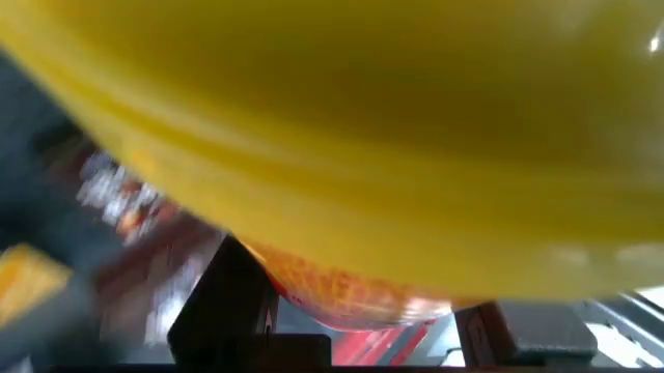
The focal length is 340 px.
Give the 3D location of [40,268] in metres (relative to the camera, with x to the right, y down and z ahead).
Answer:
(-0.300, 0.081, 0.346)

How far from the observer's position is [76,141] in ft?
0.985

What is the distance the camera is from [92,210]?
1.195 ft

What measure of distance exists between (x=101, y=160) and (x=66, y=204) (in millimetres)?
100

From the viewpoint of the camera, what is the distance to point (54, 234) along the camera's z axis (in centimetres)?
36.6

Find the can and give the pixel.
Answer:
(363, 124)

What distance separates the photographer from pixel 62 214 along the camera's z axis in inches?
14.31

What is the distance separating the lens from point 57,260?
37.8 cm

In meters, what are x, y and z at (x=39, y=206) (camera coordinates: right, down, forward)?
(-0.297, 0.016, 0.342)

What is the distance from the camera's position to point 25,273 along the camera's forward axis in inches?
13.08

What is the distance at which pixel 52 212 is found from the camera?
354mm

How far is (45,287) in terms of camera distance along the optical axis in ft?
1.158
